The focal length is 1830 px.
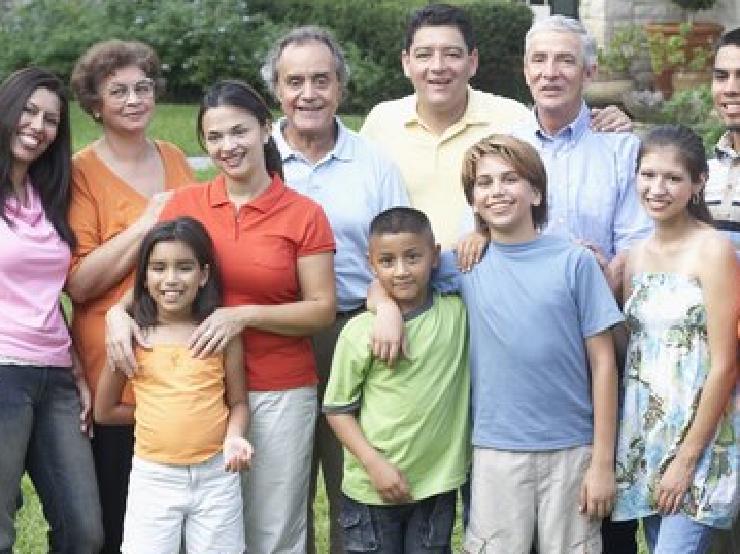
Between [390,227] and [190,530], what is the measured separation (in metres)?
0.90

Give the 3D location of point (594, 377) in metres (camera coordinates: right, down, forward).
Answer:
(0.52, 0.24, 4.29)

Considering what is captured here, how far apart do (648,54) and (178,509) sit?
40.9ft

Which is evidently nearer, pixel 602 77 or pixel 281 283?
pixel 281 283

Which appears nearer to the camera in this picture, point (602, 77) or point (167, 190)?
point (167, 190)

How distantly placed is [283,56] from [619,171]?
0.90 m

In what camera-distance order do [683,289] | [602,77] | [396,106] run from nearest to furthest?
[683,289]
[396,106]
[602,77]

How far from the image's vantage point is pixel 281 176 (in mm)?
4726

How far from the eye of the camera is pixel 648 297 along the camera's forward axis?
4.28m

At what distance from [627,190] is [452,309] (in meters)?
0.57

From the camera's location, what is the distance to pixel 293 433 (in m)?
4.55

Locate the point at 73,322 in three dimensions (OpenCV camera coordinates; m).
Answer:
(-0.78, 0.12, 4.79)

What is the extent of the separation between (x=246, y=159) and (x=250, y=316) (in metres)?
0.38

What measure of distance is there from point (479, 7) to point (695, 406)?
12438 millimetres

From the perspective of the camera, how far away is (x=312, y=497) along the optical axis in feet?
16.2

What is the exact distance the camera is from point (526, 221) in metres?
4.35

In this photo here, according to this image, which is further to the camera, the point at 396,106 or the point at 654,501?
the point at 396,106

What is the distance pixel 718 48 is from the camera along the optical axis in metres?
4.48

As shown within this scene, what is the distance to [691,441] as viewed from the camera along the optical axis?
4.20m

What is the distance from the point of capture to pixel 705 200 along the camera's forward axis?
445 centimetres

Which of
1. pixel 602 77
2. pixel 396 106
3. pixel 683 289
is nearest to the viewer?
pixel 683 289

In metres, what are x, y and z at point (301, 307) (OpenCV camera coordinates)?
(-0.17, 0.08, 4.45)

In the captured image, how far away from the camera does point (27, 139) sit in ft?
14.8
